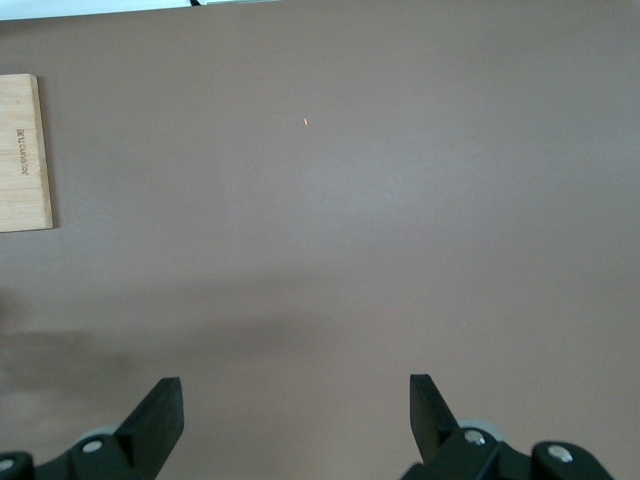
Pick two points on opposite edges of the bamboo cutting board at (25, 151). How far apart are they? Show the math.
True size ≈ 23.7 cm
Endpoints: (25, 229), (26, 74)
Apparent size = √((26 - 25)² + (229 - 74)²) = 155 px
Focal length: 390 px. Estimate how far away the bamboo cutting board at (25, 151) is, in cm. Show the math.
Distance = focal length × true size / apparent size = 390 × 23.7 / 155 = 59.6 cm
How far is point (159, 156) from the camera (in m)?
0.610
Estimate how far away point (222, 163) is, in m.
0.612
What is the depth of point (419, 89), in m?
0.610
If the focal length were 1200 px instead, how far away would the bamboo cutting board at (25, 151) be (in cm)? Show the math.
Distance = focal length × true size / apparent size = 1200 × 23.7 / 155 = 183.5 cm
